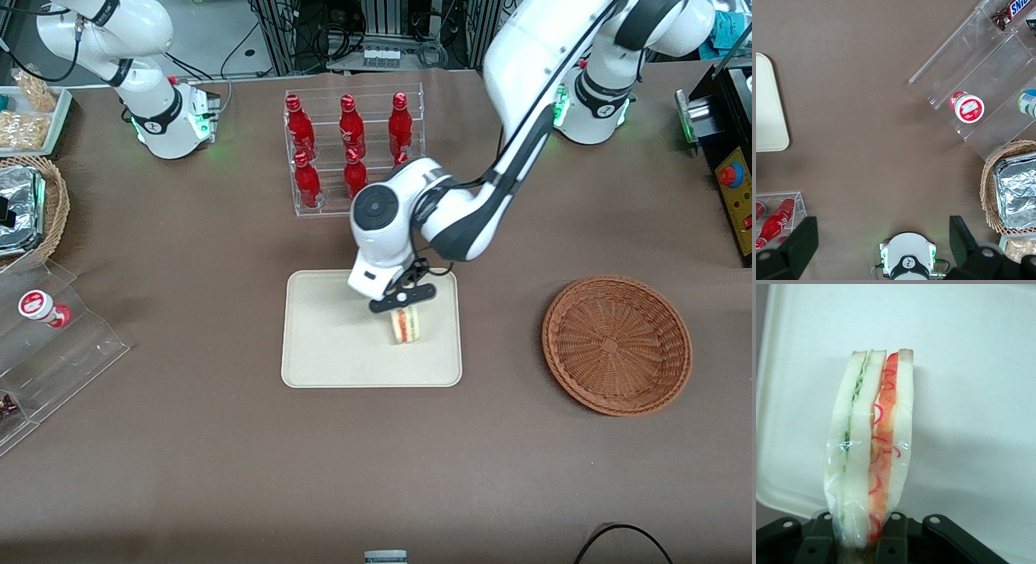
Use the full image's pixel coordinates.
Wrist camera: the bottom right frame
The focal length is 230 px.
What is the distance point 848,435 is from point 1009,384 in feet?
0.509

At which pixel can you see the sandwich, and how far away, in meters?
[871,453], 0.113 meters

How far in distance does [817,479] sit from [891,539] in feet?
0.513

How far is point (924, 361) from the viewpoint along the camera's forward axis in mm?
203

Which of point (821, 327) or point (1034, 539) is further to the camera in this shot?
point (1034, 539)

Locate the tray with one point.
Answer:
(996, 371)

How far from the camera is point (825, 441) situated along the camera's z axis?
22.0 centimetres

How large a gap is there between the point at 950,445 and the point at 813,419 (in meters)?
0.134

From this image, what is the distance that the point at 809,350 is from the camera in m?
0.207

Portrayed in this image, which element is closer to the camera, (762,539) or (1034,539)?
(762,539)

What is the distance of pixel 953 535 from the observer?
0.102 m

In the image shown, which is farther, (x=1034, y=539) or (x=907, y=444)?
(x=1034, y=539)

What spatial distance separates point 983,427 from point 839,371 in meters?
0.141

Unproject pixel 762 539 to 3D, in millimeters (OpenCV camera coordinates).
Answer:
(-59, 51, 95)

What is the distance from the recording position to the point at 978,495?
0.715ft

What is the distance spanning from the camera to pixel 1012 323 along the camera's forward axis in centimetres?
19.5

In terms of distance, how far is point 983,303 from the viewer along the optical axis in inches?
7.64

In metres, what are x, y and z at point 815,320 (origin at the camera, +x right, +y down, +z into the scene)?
(-0.074, -0.095, 0.203)

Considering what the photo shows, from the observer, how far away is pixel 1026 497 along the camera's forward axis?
0.711 feet
